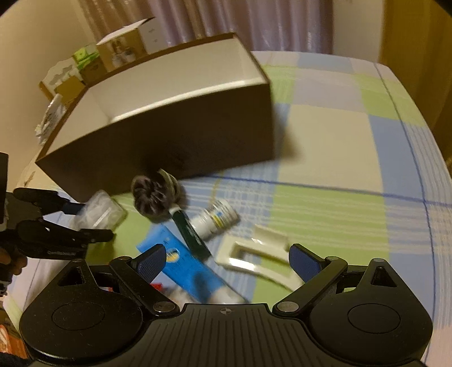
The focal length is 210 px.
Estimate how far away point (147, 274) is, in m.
0.097
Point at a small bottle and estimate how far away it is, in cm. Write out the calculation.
Position in the image: (220, 216)
Edge pixels: (196, 233), (231, 207)
Apparent size = sqrt((231 - 196)**2 + (233 - 207)**2) = 44 px
Actual size ~ 4.7 cm
Distance = focal length * actual size / apparent size = 210 * 4.7 / 44 = 22.4 cm
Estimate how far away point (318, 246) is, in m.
0.201
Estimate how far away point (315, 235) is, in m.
0.209
